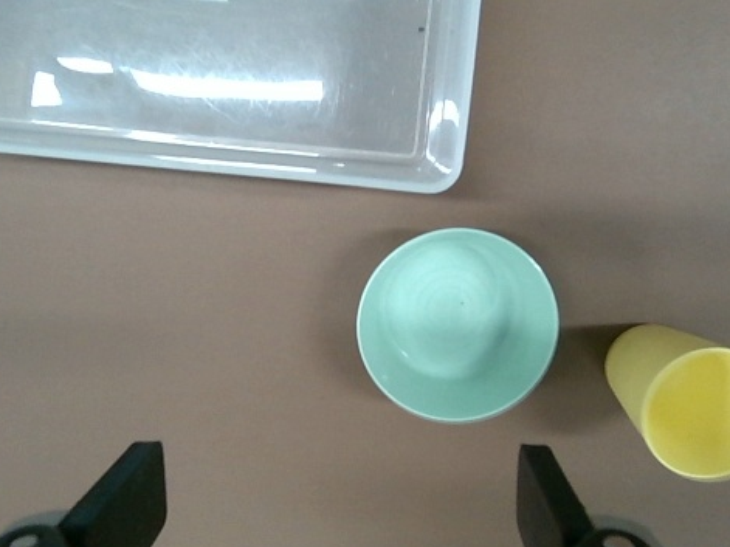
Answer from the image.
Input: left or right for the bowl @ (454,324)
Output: Hmm, right.
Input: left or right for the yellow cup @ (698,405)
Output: Hmm, right.
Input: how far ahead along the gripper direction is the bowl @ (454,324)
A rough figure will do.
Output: 0.24m forward.
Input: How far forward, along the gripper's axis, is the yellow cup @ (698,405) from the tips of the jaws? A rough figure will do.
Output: 0.19m more.
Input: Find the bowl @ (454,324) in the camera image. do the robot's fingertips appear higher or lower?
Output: The robot's fingertips are lower in the camera image.
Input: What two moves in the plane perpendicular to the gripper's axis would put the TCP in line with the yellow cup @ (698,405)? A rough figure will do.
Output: Go 0.20m right and 0.04m down.
